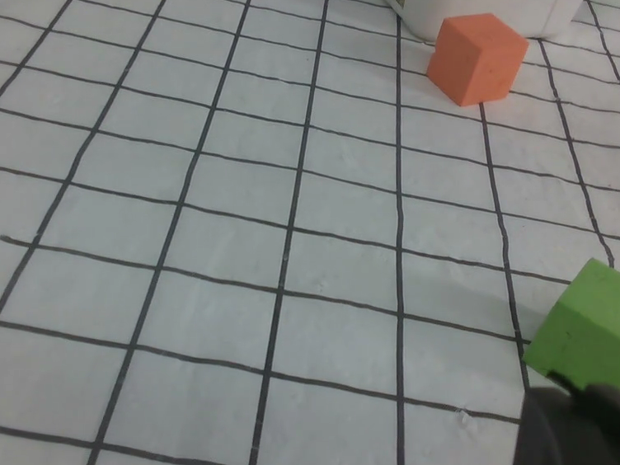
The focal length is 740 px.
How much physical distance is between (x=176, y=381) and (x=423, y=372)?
89 mm

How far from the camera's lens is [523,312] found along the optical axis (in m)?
0.304

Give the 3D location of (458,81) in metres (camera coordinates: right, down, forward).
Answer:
(0.081, -0.082, 0.412)

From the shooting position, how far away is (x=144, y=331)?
10.13 inches

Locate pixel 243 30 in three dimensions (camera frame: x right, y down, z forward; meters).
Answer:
(-0.039, -0.117, 0.435)

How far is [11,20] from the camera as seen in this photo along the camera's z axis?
15.56 inches

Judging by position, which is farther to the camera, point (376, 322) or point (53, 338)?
point (376, 322)

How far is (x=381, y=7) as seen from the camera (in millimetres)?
495

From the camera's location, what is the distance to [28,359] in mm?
240

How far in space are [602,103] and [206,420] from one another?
32.8 centimetres

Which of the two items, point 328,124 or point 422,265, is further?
point 328,124

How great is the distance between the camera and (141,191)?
1.026 ft

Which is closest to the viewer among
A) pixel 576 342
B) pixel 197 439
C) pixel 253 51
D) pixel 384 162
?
pixel 197 439

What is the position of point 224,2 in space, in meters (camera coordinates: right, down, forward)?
(-0.052, -0.140, 0.457)

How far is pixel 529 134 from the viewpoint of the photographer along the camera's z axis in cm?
41.0

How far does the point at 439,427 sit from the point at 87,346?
0.400ft

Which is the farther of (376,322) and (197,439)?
(376,322)

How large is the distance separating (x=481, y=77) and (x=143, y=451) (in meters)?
0.275

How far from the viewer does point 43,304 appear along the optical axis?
25.7 cm

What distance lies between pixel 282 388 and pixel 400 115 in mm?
196

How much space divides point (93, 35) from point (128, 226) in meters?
0.152

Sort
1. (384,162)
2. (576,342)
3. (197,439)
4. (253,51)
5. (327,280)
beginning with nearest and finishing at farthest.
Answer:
(197,439), (576,342), (327,280), (384,162), (253,51)

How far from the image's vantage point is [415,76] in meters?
0.434
